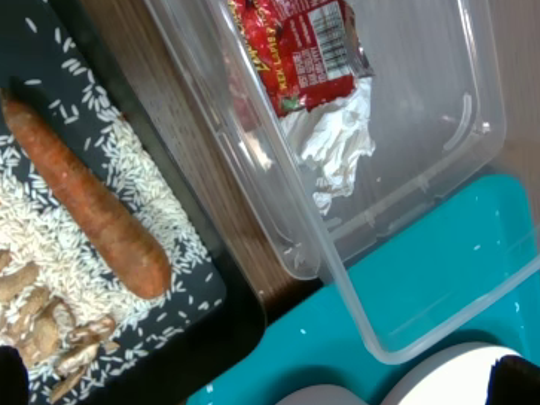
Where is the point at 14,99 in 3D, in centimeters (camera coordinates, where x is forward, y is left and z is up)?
(22.1, 11.9, 4.8)

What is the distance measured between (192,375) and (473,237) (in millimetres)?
242

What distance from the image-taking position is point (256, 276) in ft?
1.04

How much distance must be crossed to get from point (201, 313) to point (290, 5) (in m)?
0.19

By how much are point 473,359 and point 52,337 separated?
33.4cm

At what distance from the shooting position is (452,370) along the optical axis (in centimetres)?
40.5

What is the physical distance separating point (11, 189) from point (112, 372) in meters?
0.13

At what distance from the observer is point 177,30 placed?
0.24 metres

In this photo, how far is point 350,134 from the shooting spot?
10.03 inches

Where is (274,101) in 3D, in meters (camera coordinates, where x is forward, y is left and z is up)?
(0.235, -0.002, 0.049)

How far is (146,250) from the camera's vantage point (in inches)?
9.74

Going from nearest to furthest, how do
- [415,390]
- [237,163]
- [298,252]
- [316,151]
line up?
1. [316,151]
2. [237,163]
3. [298,252]
4. [415,390]

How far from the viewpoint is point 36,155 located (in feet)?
0.74

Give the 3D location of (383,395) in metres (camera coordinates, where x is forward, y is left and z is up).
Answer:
(0.406, -0.095, -0.161)

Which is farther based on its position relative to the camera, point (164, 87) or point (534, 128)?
point (534, 128)

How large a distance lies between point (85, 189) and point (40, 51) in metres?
0.07

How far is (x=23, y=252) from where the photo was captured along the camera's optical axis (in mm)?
243

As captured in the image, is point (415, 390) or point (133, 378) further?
point (415, 390)

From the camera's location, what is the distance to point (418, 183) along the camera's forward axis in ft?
1.11

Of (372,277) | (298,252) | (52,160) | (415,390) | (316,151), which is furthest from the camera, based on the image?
(415,390)

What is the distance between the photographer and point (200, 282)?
0.30 metres

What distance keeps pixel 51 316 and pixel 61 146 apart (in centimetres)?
9.4

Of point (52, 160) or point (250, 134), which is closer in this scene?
point (52, 160)
